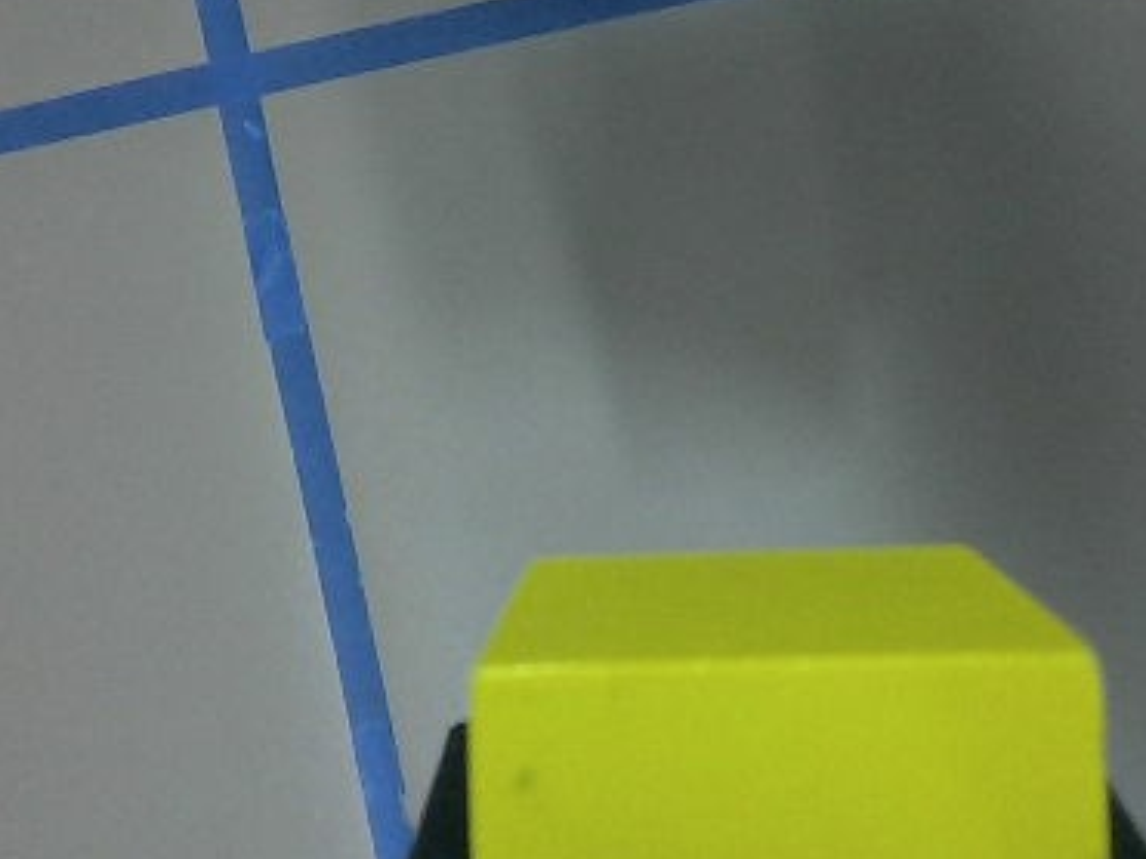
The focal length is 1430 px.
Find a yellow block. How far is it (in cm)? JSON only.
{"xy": [783, 783], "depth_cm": 11.4}
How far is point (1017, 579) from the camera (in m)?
0.308
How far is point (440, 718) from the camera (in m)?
0.324
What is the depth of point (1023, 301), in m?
0.304
